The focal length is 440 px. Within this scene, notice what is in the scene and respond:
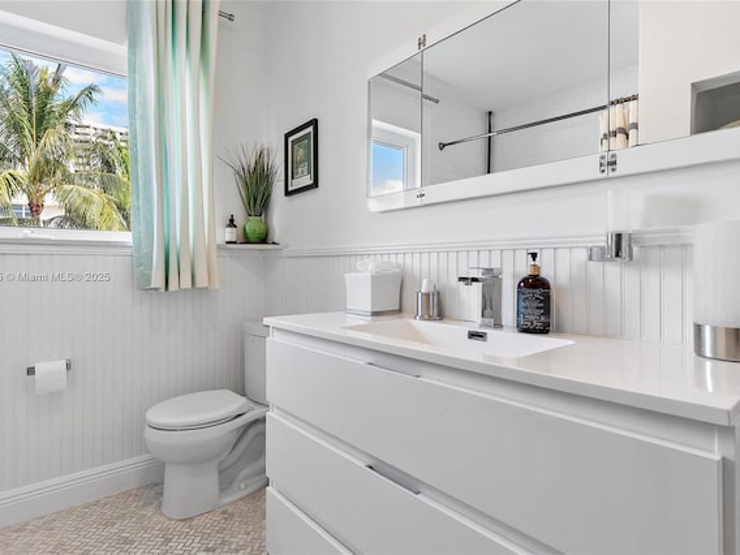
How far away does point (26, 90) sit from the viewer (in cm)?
186

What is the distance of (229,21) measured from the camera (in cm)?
232

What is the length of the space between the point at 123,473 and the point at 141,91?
5.70ft

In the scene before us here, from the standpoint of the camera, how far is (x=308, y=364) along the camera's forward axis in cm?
125

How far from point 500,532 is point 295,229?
1746 millimetres

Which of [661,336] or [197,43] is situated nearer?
[661,336]

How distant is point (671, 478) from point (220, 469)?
181cm

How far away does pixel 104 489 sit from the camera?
6.30 ft

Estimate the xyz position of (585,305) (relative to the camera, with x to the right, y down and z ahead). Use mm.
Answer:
(559, 73, 1145)

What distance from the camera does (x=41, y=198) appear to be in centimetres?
189

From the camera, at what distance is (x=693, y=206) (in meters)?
0.97

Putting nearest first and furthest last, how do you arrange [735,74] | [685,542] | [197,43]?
[685,542]
[735,74]
[197,43]

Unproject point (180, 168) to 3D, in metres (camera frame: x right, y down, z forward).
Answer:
(-0.89, -0.51, 2.02)

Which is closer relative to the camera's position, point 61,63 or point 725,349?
point 725,349

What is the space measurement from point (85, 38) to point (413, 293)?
186 centimetres

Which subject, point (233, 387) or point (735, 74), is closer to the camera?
point (735, 74)

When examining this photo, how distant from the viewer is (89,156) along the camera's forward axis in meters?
2.02

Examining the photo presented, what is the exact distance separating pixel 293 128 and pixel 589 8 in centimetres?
149

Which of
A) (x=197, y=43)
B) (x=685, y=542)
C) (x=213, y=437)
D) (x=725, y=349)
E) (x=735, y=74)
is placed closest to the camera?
(x=685, y=542)

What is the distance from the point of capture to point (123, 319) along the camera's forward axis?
198cm

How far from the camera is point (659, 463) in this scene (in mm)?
573

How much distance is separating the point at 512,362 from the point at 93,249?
187cm

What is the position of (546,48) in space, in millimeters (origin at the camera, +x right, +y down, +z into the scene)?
(490, -636, 1223)
